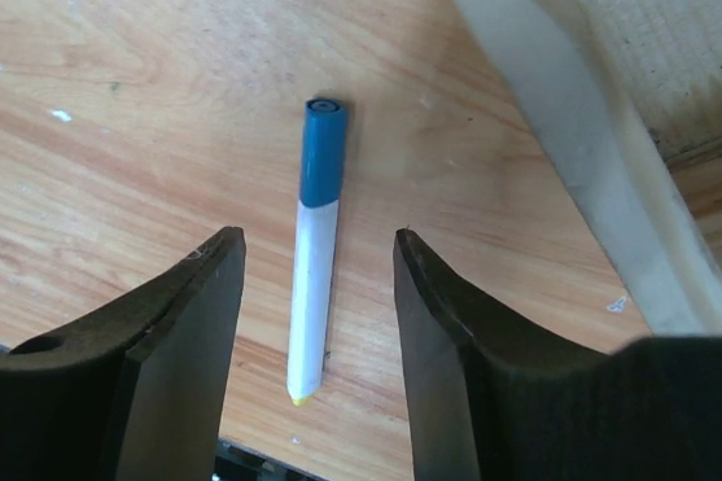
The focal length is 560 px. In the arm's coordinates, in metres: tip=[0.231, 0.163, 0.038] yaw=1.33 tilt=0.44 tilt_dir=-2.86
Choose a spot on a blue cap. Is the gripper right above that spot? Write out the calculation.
Blue cap: pixel (324, 113)
Spot straight below the gripper: (336, 203)
Error right in the picture ≈ -0.003 m
Error up in the picture ≈ 0.029 m
Picture right, in the arm's axes = (cos(yaw), sin(yaw)) = (cos(1.33), sin(1.33)) = (0.238, 0.971)
Picture up, in the arm's axes = (-sin(yaw), cos(yaw)) = (-0.971, 0.238)
Move = error right × picture right + error up × picture up = -0.003 × (0.238, 0.971) + 0.029 × (-0.971, 0.238) = (-0.029, 0.004) m
Target = tip + move = (0.231, 0.163) + (-0.029, 0.004) = (0.202, 0.167) m
Distance to move = √((-0.029)² + 0.004²) = 0.029 m
Lined up (within 0.02 m)? 0.029 ≥ 0.02, so no
